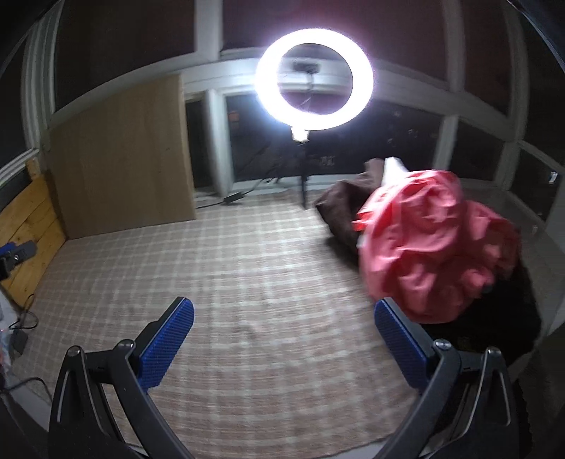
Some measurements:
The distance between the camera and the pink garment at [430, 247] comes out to 25 cm.
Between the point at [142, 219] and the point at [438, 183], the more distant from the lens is the point at [142, 219].
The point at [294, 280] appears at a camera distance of 42 cm.
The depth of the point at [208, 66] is 43 cm.
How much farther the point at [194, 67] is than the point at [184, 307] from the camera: 33 cm.
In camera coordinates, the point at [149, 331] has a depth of 7 cm.
